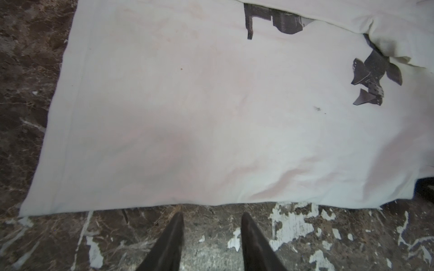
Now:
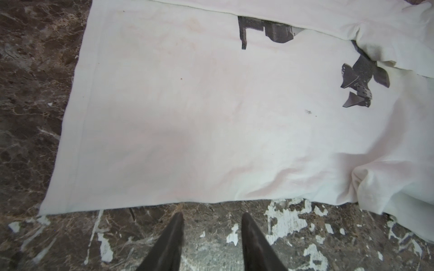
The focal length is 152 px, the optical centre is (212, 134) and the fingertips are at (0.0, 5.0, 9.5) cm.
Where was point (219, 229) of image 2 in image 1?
[219, 233]
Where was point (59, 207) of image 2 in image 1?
[43, 207]
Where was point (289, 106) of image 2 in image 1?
[296, 102]
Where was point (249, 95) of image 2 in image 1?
[254, 89]
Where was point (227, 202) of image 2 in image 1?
[229, 205]
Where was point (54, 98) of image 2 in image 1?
[39, 86]
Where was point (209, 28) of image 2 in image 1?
[212, 15]
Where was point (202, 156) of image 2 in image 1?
[203, 154]
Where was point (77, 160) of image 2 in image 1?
[64, 156]
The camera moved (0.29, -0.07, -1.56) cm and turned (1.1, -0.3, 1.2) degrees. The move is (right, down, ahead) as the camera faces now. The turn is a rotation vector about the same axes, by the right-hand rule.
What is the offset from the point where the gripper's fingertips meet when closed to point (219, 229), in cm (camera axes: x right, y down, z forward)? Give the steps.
Same point in image 1: (219, 233)
Lens distortion: small
With the camera's turn undone = (219, 233) rotated by (-1.1, 0.3, -1.2) degrees = (222, 237)
Shift in y = 237 - 229 = 8 px, too small to triangulate
Estimated depth: about 17.6 cm
Right of the camera: about 0.8 cm
Down from the camera: about 10.3 cm
From the fingertips = (right, down, depth) - fingertips = (0.8, 10.3, 17.6) - (0.0, 5.0, 9.5) = (0.8, 5.3, 8.1) cm
Between the fingers? no
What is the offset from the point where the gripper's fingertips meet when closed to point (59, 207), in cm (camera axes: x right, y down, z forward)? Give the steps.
Same point in image 1: (43, 207)
Lens distortion: small, but non-square pixels can throw off triangulation
Estimated depth: about 15.2 cm
Right of the camera: about -15.3 cm
Down from the camera: about 6.8 cm
From the fingertips = (right, down, depth) - fingertips = (-15.3, 6.8, 15.2) - (0.0, 5.0, 9.5) = (-15.3, 1.8, 5.7) cm
Between the fingers? no
